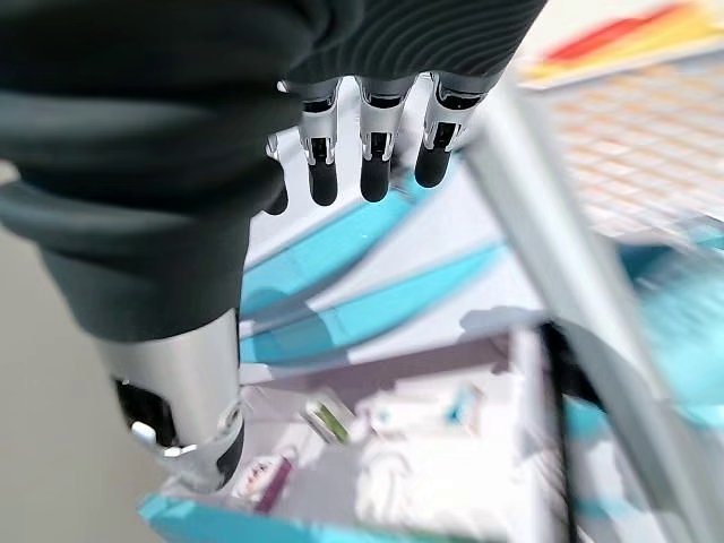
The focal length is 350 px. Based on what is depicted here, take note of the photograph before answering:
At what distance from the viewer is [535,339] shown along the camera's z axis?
11.77 inches

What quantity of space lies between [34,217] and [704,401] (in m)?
0.480

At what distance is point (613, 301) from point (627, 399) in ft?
0.296

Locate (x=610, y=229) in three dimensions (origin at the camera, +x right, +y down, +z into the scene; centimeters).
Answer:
(22.2, -3.8, 30.6)

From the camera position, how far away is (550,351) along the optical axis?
0.303 m

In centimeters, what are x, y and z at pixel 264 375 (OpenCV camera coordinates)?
(-13.6, 15.2, 51.7)

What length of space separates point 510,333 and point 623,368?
0.091 meters

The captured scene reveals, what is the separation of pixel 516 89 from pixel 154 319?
0.885 feet

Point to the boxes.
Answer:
(419, 454)

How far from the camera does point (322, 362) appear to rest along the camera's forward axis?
0.431 meters

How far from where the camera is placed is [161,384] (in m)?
0.052

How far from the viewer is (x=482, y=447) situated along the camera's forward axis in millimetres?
341

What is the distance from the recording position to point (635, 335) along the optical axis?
0.293 m

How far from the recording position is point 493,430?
34.9 centimetres

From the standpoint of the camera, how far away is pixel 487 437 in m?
0.348
